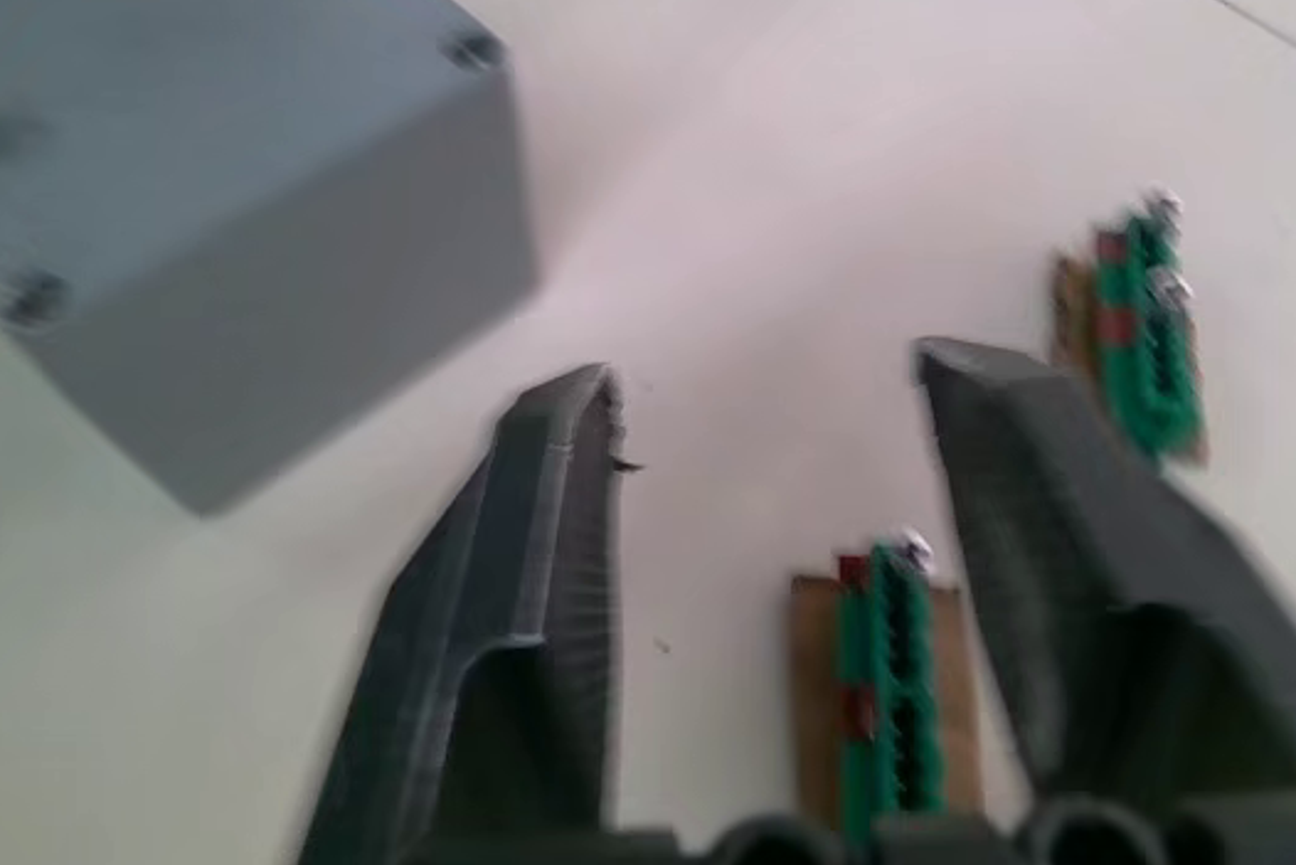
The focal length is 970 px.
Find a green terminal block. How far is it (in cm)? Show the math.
Position in the image: (895, 770)
Edge pixels: (844, 693), (935, 691)
Span in pixels = sqrt((935 - 844)^2 + (693 - 691)^2) = 91 px
True span: about 1.2 cm
Depth = focal length * true span / span in pixels = 970 * 1.2 / 91 = 12.8 cm
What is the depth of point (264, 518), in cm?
15.9
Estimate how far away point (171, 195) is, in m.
0.12
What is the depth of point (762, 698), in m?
0.14
